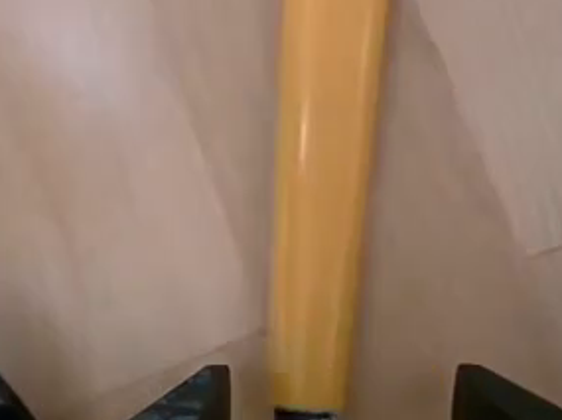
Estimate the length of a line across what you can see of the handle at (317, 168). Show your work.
True size ≈ 1.5 cm
Opposite edges: (279, 166), (368, 173)
Size in pixels = √((368 - 279)² + (173 - 166)²) = 89 px
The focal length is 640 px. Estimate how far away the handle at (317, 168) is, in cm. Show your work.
Depth = focal length × true size / size in pixels = 640 × 1.5 / 89 = 10.8 cm
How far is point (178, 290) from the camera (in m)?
0.115
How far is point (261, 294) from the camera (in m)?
0.114
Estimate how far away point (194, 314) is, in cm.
11.4
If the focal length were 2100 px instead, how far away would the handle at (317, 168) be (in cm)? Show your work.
Depth = focal length × true size / size in pixels = 2100 × 1.5 / 89 = 35.4 cm
